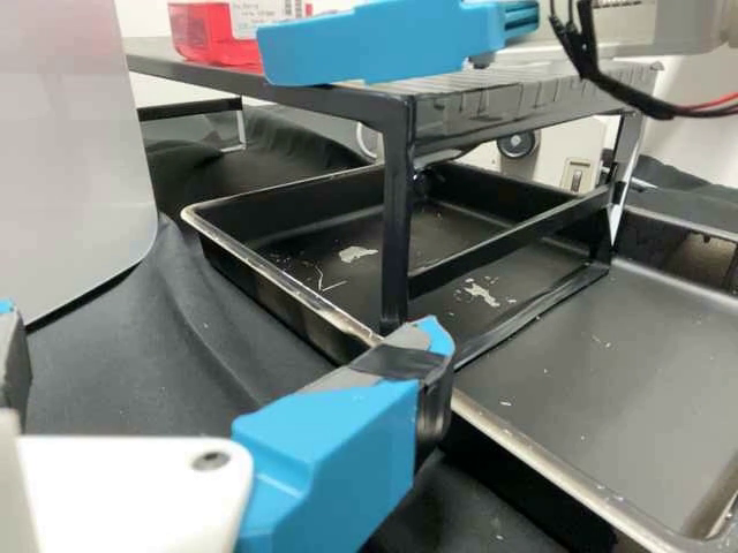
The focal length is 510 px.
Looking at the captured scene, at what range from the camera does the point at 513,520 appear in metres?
0.205

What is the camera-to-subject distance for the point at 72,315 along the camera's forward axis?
337 millimetres

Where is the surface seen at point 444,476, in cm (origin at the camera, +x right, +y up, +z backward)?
(3.4, -8.6, -22.4)

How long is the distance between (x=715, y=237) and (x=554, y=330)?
13.6 centimetres

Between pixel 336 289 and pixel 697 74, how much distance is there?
47.5 cm

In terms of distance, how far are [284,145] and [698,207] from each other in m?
0.487

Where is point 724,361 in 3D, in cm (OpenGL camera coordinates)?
(20.3, -4.7, -29.7)

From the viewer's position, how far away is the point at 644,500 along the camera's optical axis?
0.215 m

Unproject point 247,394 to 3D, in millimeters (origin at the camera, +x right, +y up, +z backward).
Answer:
(-56, -55, -245)

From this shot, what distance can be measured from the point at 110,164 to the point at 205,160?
322mm

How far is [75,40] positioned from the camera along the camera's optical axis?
30.3 centimetres

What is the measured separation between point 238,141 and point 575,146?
46.8 centimetres

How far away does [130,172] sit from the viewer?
0.357 metres

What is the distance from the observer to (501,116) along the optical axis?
0.756ft

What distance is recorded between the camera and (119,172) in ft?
1.143

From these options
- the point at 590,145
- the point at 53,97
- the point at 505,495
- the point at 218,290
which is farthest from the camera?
the point at 590,145

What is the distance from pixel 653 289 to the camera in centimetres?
36.9

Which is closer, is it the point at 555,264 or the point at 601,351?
the point at 601,351

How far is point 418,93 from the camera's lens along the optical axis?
0.644 feet

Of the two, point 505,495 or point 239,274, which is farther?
point 239,274

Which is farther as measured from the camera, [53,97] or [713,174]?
[713,174]

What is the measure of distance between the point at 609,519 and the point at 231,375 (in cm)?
17.0

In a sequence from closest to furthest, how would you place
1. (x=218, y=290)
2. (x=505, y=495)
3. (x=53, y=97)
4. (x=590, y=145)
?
(x=505, y=495), (x=53, y=97), (x=218, y=290), (x=590, y=145)
